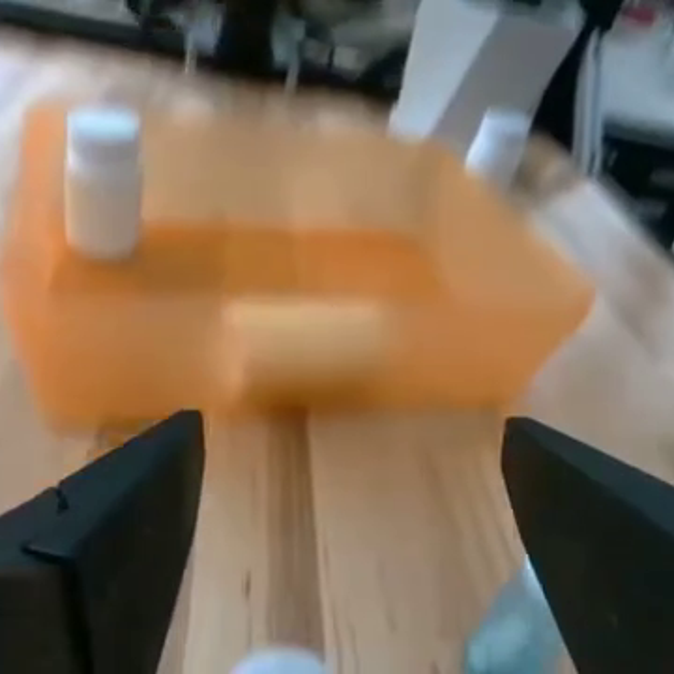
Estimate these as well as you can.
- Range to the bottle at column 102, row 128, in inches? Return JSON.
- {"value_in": 12}
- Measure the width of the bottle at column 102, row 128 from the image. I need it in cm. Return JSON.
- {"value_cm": 4}
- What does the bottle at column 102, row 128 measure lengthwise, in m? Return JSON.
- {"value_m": 0.08}
